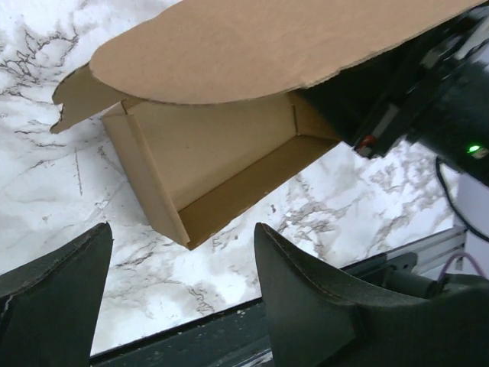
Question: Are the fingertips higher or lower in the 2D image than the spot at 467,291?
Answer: higher

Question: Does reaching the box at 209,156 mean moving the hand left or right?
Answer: right

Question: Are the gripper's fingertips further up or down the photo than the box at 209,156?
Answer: down

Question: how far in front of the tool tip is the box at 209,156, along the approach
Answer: approx. 11.1 cm

